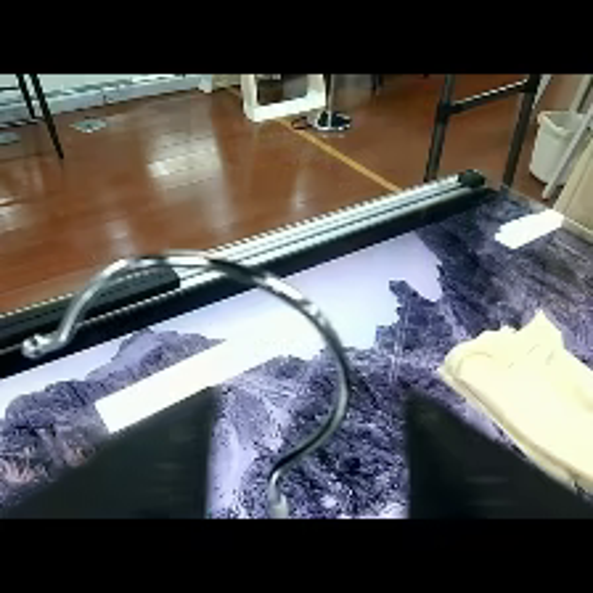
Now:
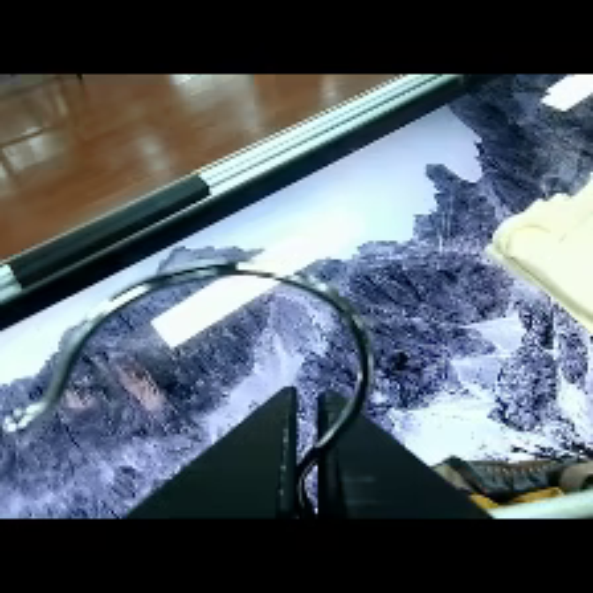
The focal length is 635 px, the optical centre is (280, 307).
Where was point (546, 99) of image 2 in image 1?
[500, 237]
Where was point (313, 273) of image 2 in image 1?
[274, 368]
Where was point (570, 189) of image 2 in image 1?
[522, 318]
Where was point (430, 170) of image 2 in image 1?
[393, 285]
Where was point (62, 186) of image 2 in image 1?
[25, 258]
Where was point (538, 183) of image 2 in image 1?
[493, 309]
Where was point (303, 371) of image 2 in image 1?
[255, 467]
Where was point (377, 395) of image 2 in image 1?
[328, 499]
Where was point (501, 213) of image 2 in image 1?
[458, 332]
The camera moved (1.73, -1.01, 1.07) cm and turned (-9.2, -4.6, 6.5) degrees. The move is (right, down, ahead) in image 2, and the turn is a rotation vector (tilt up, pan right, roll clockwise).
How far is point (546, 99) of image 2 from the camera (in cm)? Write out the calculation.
Same point in image 1: (500, 237)
Lens distortion: small
Without the rotation = (500, 237) rotated by (9.2, 4.6, -6.5) degrees = (552, 98)
Disparity in x = 552 - 546 = 6 px, too small to triangulate
Estimated depth ≈ 95.2 cm
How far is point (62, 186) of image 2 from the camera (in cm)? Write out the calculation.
Same point in image 1: (25, 258)
Lens distortion: small
Without the rotation = (25, 258) rotated by (9.2, 4.6, -6.5) degrees = (68, 183)
Disparity in x = 68 - 62 = 6 px, too small to triangulate
Estimated depth ≈ 212.0 cm
